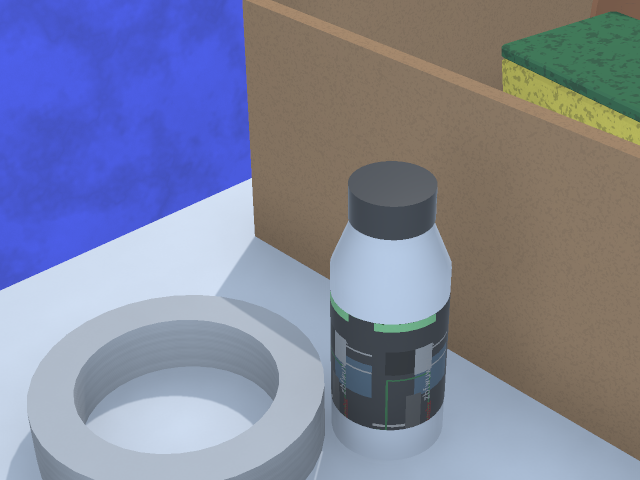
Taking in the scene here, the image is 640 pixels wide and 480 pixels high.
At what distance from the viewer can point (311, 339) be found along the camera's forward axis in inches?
19.34

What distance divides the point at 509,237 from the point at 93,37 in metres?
0.536

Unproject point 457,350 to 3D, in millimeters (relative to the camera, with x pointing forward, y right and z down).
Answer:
(481, 57, 46)

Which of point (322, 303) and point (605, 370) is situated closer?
point (605, 370)

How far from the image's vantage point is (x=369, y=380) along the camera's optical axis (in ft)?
1.350

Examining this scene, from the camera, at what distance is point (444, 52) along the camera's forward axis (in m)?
0.595

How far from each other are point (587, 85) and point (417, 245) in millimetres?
156

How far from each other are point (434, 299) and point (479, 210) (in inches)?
2.20

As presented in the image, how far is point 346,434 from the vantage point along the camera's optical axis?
0.433 meters

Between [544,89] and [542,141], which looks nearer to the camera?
[542,141]

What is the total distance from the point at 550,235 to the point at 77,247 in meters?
0.612

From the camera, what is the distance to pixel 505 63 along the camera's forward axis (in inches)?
21.79

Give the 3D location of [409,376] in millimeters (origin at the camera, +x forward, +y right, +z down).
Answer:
(410, 31, 48)

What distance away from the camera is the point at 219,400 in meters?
0.460

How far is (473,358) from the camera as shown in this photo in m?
0.475

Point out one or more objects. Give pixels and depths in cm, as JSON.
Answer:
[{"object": "bottle", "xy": [389, 314], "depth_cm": 39.4}]

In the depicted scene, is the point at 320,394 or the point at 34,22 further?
the point at 34,22

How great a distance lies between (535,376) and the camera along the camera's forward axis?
452 millimetres
